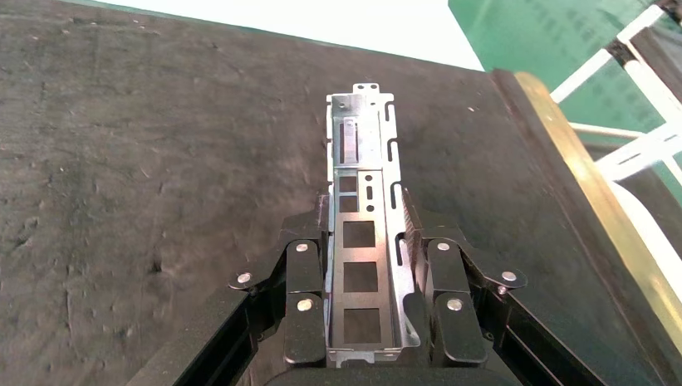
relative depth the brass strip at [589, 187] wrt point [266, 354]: 15.7 centimetres.
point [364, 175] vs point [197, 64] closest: Point [364, 175].
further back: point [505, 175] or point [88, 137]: Point [505, 175].
